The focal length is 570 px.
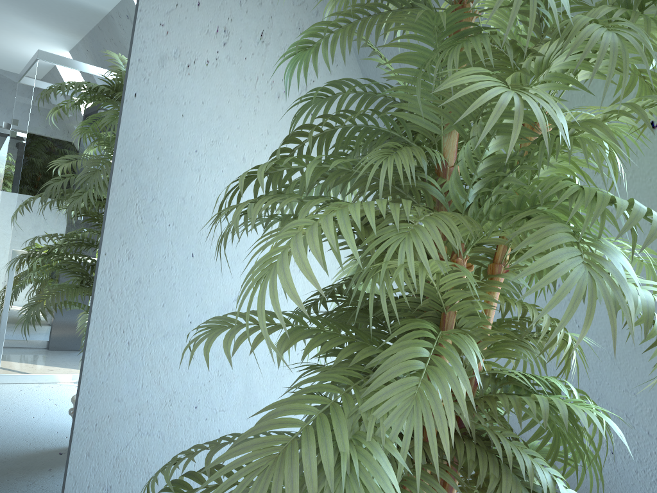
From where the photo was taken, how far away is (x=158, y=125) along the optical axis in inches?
70.0

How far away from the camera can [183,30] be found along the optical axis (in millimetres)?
1796

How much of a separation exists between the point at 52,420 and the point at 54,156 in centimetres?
78

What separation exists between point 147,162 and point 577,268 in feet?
4.68

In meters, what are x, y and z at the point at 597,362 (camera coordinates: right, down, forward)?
(0.96, 0.41, 2.03)

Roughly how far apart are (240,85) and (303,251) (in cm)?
138

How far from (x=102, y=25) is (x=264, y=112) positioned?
1.86 feet

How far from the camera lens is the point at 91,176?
1695 mm

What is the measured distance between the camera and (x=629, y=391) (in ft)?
6.50

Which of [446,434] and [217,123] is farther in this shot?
[217,123]

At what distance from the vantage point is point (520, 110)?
24.8 inches

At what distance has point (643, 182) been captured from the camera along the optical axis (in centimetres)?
156

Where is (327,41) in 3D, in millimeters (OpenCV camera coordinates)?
(-2, -437, 1213)

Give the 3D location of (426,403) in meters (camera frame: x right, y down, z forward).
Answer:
(0.13, 0.21, 0.76)

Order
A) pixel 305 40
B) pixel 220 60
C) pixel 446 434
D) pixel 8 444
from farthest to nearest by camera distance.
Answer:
pixel 220 60, pixel 8 444, pixel 305 40, pixel 446 434

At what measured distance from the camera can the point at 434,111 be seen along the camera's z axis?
1027mm

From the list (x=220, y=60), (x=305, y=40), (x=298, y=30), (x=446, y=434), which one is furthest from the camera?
(x=298, y=30)

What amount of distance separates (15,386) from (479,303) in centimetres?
140

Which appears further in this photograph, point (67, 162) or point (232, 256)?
point (232, 256)

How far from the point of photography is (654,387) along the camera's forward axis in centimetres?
189

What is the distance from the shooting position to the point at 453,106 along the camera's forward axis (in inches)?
36.7

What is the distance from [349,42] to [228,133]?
798 mm

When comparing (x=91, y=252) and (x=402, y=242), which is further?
(x=91, y=252)
